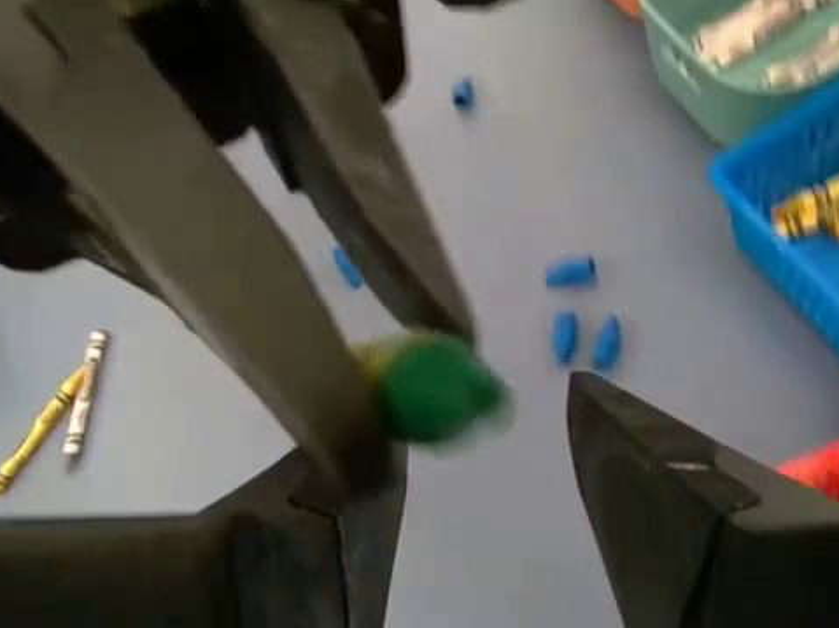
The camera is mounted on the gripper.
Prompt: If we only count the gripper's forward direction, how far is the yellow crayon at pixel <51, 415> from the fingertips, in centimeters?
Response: 21.5

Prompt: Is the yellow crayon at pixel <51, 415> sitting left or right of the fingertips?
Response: left

